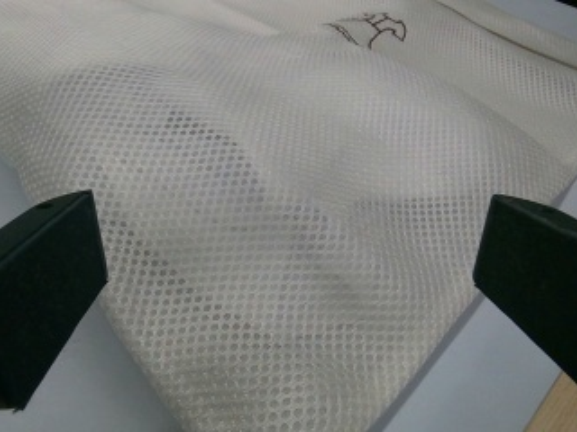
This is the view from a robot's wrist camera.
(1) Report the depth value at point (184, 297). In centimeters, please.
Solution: about 14.8 centimeters
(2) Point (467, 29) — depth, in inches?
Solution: about 14.4 inches
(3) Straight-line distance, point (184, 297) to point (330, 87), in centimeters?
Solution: about 16.4 centimeters
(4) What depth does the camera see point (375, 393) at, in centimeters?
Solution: about 14.7 centimeters
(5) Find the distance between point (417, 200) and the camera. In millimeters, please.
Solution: about 205 millimeters
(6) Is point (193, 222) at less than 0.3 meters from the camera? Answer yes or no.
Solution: yes
